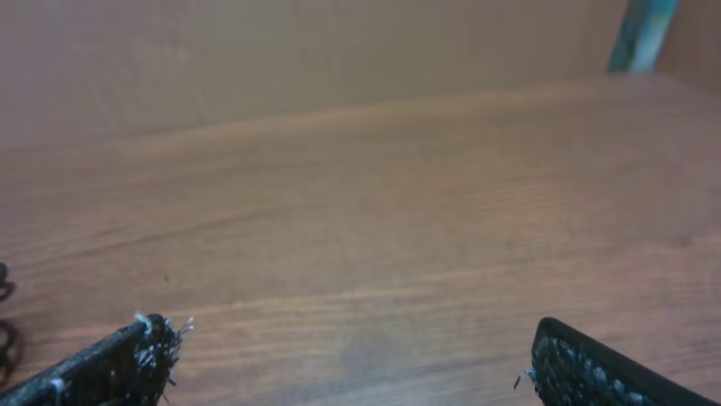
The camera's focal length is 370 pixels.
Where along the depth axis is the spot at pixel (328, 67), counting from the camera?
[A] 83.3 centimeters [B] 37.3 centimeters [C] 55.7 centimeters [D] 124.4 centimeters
[C] 55.7 centimeters
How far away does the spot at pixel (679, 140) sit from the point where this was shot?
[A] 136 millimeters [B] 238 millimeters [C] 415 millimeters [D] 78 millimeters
[C] 415 millimeters
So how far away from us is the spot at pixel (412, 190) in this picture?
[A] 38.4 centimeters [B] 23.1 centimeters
[A] 38.4 centimeters
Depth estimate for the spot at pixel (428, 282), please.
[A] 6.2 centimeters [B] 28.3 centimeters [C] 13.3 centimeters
[B] 28.3 centimeters
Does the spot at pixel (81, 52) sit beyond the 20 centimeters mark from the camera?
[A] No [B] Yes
[B] Yes
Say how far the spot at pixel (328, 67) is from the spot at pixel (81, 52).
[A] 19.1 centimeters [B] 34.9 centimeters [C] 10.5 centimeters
[B] 34.9 centimeters
